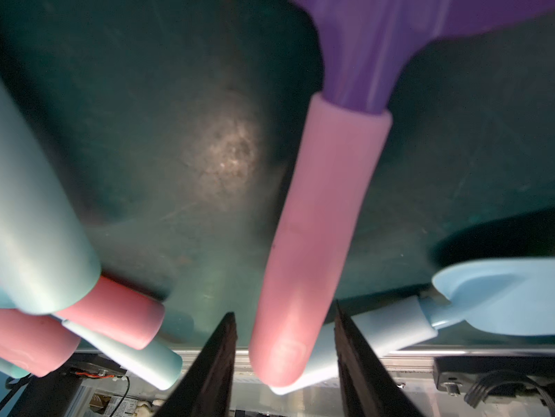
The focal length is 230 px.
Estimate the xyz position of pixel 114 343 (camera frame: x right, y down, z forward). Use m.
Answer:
(-0.120, 0.092, 0.180)

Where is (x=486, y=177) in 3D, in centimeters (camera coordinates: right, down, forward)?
(6.2, -0.9, 6.8)

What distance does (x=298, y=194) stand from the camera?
0.060 m

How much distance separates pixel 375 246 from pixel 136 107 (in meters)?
0.094

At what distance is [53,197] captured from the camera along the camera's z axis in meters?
0.072

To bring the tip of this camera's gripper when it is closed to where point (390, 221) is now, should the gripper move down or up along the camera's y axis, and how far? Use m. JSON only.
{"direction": "up", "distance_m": 0.042}

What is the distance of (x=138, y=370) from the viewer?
0.194m

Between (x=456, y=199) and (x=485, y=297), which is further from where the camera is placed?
(x=485, y=297)

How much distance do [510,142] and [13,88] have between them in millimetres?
134

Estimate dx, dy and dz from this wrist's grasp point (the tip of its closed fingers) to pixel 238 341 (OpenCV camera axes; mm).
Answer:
(-36, 61, 111)

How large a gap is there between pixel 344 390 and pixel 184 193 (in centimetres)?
8.8

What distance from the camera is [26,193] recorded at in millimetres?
65

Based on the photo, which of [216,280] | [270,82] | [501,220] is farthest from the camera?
[216,280]

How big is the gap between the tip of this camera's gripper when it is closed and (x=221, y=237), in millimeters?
44

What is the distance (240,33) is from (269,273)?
61 mm

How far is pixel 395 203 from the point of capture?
0.256ft

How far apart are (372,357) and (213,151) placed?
7.7 centimetres

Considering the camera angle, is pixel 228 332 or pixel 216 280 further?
pixel 216 280

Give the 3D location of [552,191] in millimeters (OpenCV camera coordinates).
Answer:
(83, -5, 69)

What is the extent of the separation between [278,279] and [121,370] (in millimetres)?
420

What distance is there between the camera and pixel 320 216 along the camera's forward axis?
60 millimetres

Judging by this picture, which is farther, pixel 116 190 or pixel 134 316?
pixel 134 316

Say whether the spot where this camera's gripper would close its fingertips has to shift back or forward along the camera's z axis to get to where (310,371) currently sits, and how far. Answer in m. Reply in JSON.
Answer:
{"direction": "forward", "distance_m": 0.037}

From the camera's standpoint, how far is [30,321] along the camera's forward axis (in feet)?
0.568

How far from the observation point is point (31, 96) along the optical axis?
0.065 m

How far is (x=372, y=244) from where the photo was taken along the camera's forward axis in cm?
9.5

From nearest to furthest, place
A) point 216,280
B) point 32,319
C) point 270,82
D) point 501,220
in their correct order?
point 270,82 → point 501,220 → point 216,280 → point 32,319
